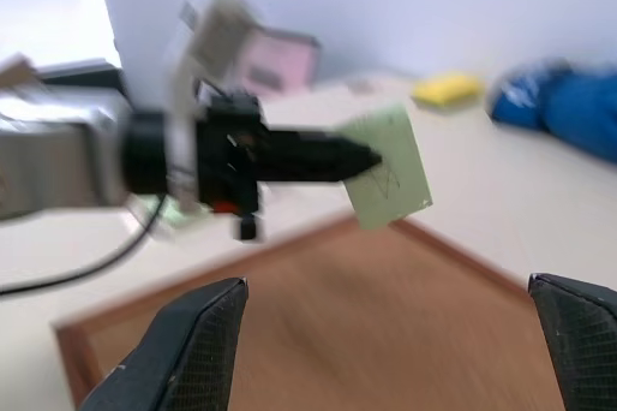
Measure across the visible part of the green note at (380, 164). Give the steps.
Physical size ≈ 6.6 cm
Edge pixels: (364, 115), (399, 218)
Size in pixels = √((399 − 364)² + (218 − 115)²) = 109 px
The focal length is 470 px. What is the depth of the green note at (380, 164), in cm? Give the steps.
Depth = focal length × physical size ÷ size in pixels = 470 × 6.6 ÷ 109 = 28.5 cm
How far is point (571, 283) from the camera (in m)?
0.091
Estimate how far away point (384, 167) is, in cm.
28.7
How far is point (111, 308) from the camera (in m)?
0.356
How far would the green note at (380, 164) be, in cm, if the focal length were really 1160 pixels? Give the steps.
Depth = focal length × physical size ÷ size in pixels = 1160 × 6.6 ÷ 109 = 70.2 cm
